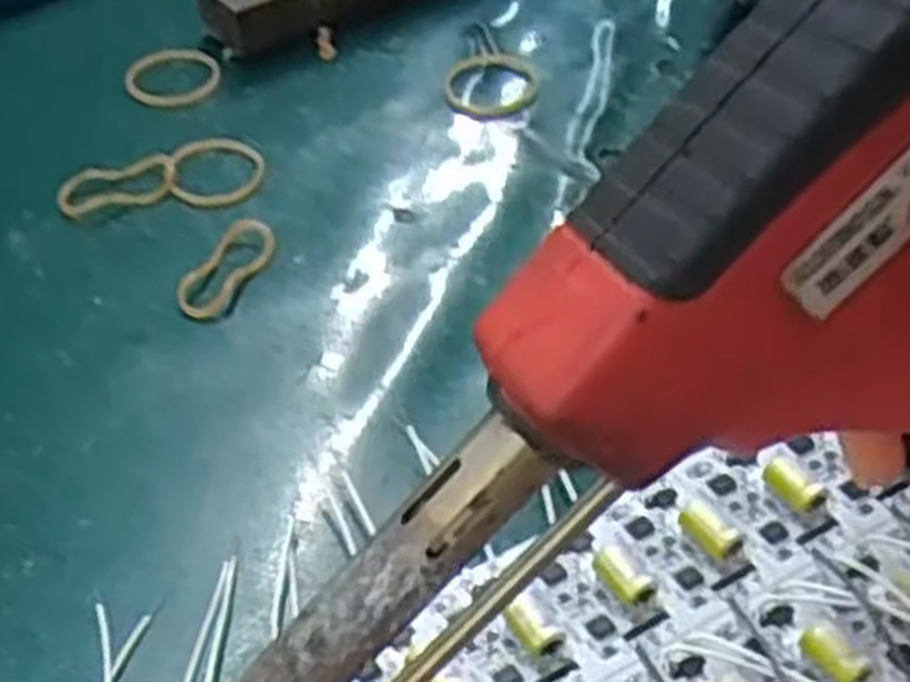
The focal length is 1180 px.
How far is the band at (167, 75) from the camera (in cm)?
39.5
